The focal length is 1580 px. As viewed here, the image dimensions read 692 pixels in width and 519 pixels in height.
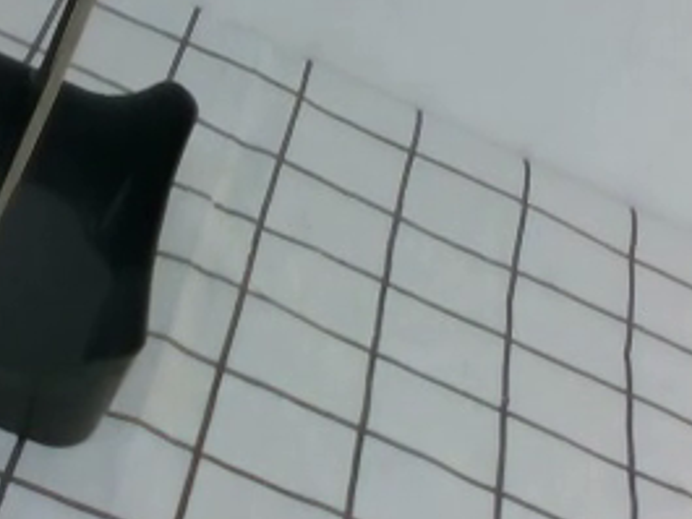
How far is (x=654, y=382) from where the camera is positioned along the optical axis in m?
0.583

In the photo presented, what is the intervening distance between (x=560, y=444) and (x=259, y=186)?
0.137 meters

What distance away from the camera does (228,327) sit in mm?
500

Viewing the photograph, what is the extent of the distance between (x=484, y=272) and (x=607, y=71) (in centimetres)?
10.3

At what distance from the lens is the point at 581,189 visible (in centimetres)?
65.9

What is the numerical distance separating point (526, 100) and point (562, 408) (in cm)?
14.9

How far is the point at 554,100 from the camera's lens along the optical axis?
643 mm

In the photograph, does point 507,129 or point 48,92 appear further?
point 507,129

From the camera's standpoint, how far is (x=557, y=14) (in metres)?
0.621

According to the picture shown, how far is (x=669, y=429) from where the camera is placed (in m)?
0.566

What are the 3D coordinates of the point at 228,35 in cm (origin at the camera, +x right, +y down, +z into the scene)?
(-4.6, -8.7, 62.6)

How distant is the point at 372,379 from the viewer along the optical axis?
512 mm

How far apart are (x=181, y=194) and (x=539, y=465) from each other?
5.90 inches

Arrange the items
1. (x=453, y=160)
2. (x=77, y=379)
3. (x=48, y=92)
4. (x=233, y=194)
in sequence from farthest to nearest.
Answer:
1. (x=453, y=160)
2. (x=233, y=194)
3. (x=77, y=379)
4. (x=48, y=92)

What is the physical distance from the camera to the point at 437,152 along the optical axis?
632 mm

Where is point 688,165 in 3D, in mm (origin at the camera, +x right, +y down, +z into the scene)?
(135, -36, 656)

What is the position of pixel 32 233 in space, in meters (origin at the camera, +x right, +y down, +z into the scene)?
(-0.097, -0.009, 0.489)

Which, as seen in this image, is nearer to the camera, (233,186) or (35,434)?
(35,434)

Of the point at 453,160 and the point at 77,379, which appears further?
the point at 453,160

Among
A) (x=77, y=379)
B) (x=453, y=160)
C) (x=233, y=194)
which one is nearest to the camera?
(x=77, y=379)

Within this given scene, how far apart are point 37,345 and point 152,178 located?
0.257 feet

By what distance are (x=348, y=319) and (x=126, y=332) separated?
102 mm

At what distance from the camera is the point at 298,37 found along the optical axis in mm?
636
